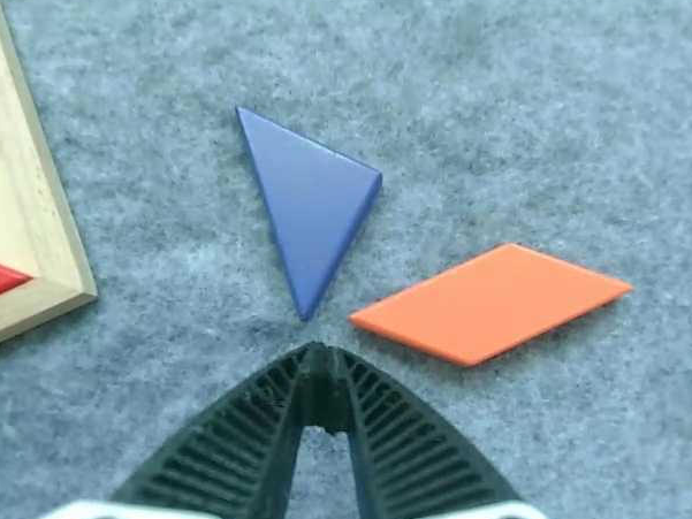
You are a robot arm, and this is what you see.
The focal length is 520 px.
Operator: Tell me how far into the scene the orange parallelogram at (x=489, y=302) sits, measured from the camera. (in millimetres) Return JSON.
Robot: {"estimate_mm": 134}
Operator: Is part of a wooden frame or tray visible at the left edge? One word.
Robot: Yes
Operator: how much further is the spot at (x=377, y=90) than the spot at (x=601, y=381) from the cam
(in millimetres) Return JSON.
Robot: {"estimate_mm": 21}
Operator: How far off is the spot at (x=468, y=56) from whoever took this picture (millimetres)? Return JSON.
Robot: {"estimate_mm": 158}
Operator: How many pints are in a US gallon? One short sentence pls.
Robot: There are 8 pints in a US gallon.
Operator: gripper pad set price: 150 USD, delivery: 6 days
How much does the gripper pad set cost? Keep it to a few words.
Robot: 150 USD
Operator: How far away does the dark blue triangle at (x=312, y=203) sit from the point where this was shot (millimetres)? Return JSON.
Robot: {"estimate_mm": 143}
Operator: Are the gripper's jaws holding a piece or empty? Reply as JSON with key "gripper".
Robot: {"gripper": "empty"}
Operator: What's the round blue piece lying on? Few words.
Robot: The blue piece is triangular; it's on grey felt-like fabric.
